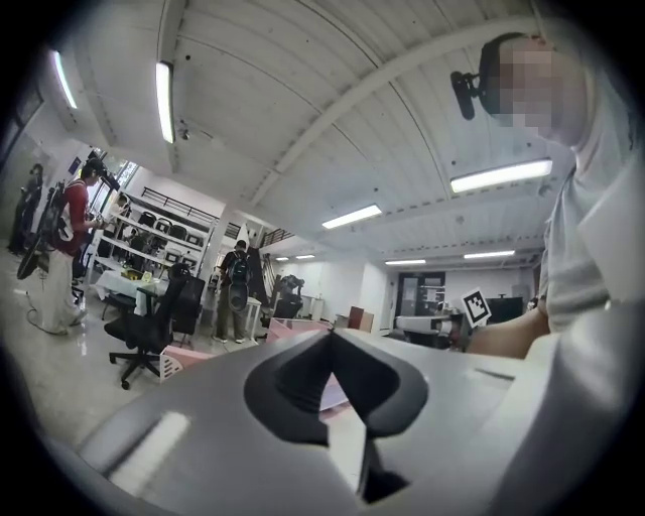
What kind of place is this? A large indoor workshop or lab
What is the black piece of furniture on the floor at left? An office chair on wheels
Please give distance of pixel (304, 188) from the point at (303, 328). I need it in m. A rough figure will do. Digits only. 2.5
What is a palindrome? A palindrome is a word or phrase that reads the same forwards and backwards, such as "level".
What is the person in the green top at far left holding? The standing person at left with light trousers wears a red top, not green
